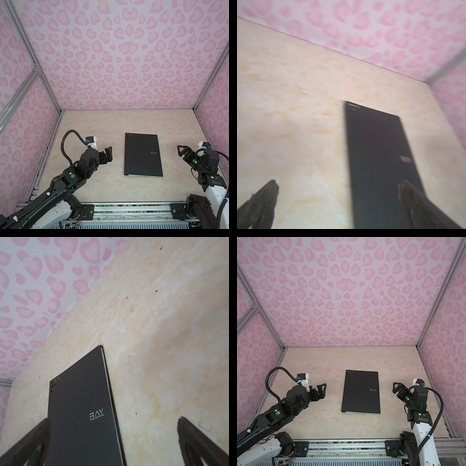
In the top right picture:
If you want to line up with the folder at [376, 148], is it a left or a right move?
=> right
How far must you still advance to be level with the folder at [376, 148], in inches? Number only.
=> 8.9
